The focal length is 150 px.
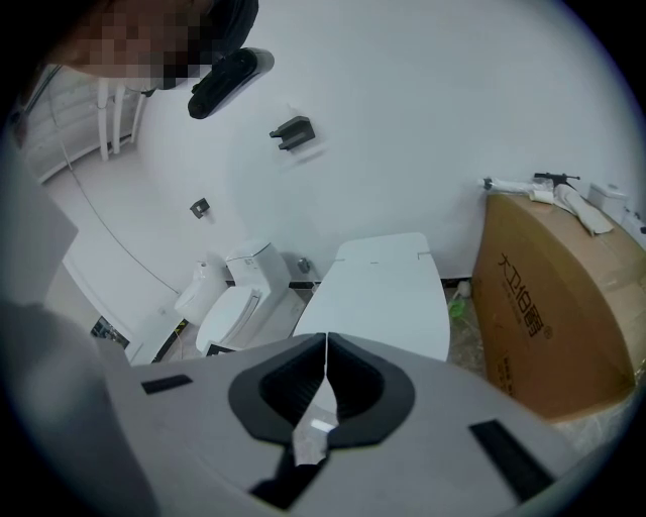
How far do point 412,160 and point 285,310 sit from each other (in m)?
1.158

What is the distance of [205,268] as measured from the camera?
4.663 ft

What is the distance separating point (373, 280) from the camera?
525mm

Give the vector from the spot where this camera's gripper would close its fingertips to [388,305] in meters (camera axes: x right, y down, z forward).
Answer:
(0.203, 0.084, 0.324)

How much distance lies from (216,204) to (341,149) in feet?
3.707

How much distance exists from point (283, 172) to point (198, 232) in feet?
4.968

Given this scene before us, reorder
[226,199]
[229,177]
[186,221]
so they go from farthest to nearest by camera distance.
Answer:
1. [186,221]
2. [226,199]
3. [229,177]

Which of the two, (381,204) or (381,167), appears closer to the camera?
(381,167)

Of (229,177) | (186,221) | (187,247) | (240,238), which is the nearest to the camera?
(229,177)

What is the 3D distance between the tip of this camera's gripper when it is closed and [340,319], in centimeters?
38.0

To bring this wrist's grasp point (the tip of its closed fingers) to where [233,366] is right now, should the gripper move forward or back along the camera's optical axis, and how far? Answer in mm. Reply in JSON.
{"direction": "back", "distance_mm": 48}

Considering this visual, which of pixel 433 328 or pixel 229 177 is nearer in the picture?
pixel 433 328

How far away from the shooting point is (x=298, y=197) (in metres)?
0.839

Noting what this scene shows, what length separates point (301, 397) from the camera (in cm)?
7.4

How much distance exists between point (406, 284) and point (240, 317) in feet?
2.569

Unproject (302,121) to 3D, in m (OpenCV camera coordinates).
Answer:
(-0.088, -0.588, 0.513)

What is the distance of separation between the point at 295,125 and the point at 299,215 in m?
0.495

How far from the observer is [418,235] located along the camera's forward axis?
0.604 m

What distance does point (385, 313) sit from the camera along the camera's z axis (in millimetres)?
415

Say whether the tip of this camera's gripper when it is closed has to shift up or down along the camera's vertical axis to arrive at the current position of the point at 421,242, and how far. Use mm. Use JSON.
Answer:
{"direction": "up", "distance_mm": 124}

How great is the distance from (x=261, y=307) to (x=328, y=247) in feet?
1.831

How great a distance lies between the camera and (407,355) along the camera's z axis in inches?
2.75

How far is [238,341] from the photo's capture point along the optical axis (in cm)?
71.7

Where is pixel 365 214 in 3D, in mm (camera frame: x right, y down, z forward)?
(224, -239, 766)

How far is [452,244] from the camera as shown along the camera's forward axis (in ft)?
2.217

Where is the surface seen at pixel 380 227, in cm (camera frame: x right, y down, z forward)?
(30.6, -17.5, 78.3)

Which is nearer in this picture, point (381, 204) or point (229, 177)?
point (381, 204)
